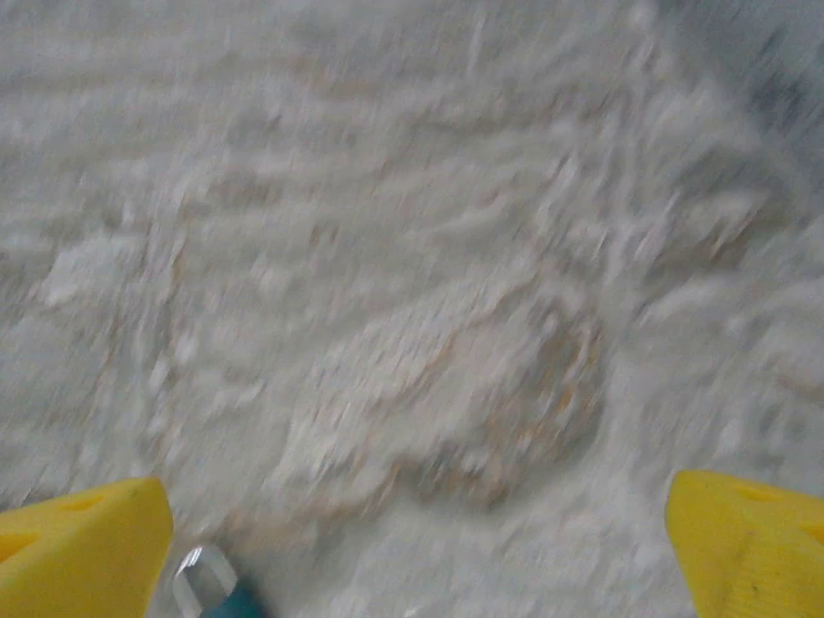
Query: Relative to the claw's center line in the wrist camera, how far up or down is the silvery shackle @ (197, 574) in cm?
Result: Should be 11.5 centimetres down.
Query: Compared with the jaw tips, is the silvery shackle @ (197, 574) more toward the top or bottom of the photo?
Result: The silvery shackle @ (197, 574) is nearer the bottom of the photo than the jaw tips.
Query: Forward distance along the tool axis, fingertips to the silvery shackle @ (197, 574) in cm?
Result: 7.0 centimetres from the fingertips.
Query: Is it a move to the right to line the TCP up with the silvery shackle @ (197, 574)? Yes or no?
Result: no
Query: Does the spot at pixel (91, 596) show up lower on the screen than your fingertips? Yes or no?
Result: Yes.
